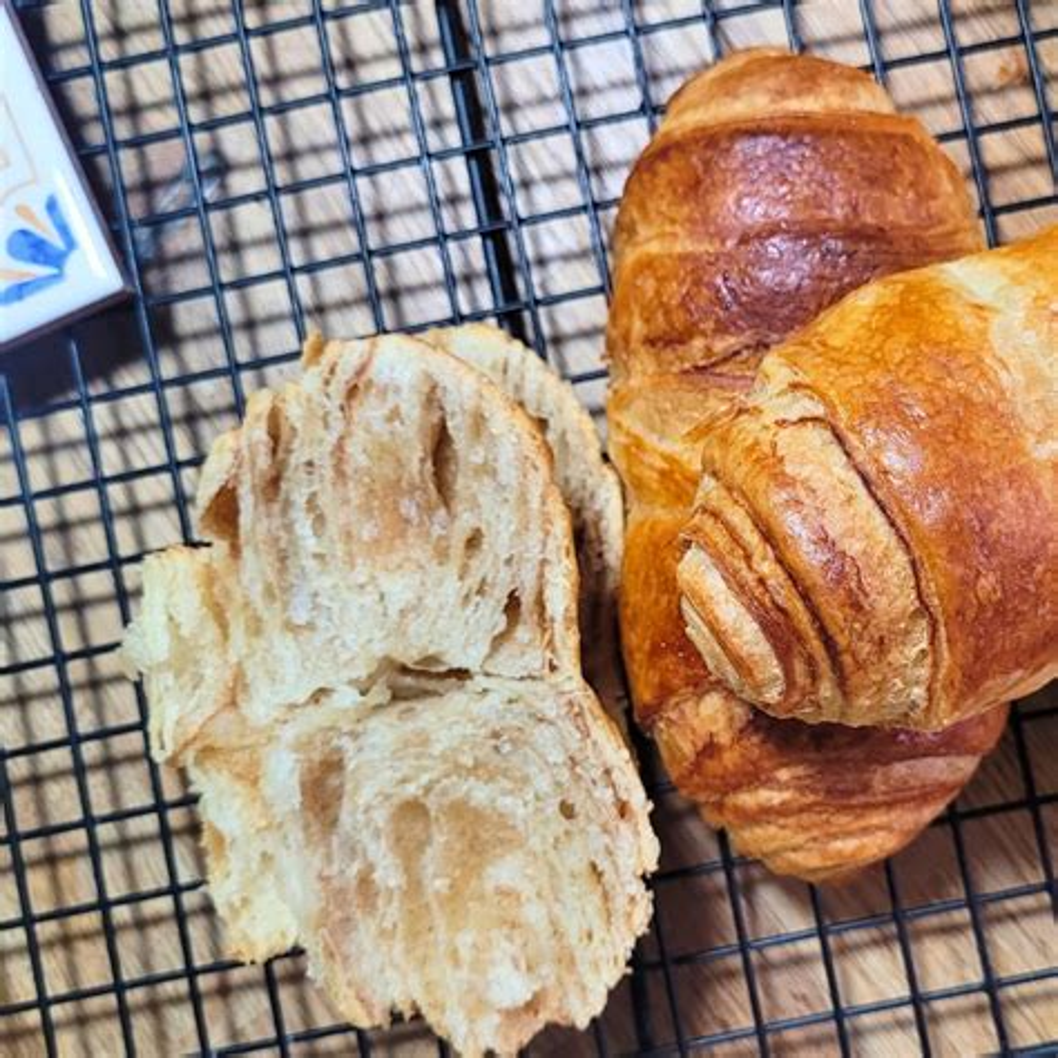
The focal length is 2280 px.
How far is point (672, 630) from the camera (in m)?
0.35
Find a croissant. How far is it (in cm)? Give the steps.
Location: (695, 351)
Opposite edges: (755, 50), (775, 867)
Apparent size = sqrt((775 - 755)^2 + (867 - 50)^2) = 817 px
True size ≈ 12.5 cm
Distance = focal length * true size / apparent size = 2280 * 12.5 / 817 = 34.9 cm
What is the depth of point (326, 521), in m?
0.36
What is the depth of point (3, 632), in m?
0.40
